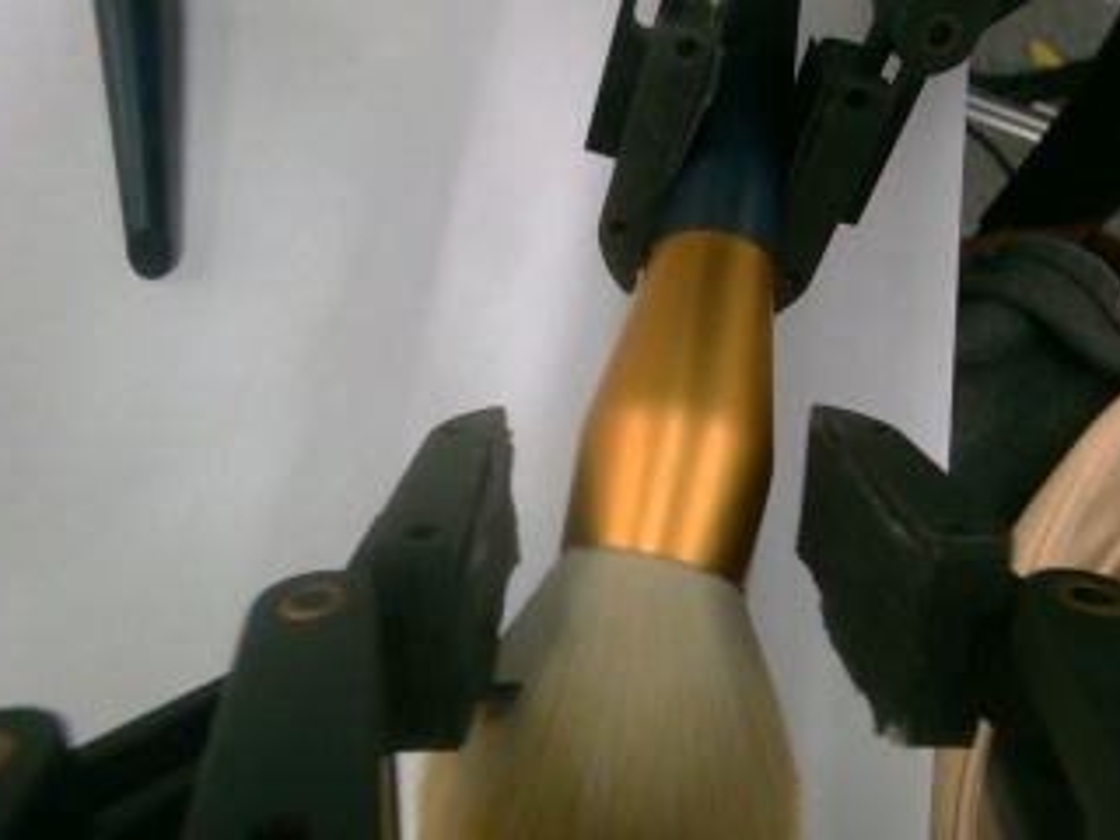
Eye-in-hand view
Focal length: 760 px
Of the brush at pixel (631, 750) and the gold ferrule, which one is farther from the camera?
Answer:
the gold ferrule
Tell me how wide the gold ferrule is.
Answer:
approx. 2.1 cm
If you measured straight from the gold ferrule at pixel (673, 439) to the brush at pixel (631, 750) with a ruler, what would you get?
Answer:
approx. 3.6 cm
